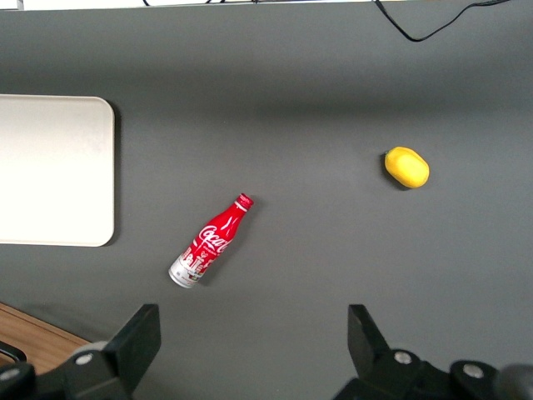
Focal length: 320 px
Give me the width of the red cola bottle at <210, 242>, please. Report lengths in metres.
About 0.053 metres.

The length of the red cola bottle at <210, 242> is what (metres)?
Approximately 0.193 metres.

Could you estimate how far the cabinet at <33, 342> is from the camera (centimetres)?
About 54.4 centimetres.

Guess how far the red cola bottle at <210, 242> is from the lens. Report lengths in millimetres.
The depth is 539 millimetres.

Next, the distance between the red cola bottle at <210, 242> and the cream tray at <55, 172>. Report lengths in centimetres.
About 32.0 centimetres apart.

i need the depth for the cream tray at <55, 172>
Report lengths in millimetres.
It's about 583 millimetres away.

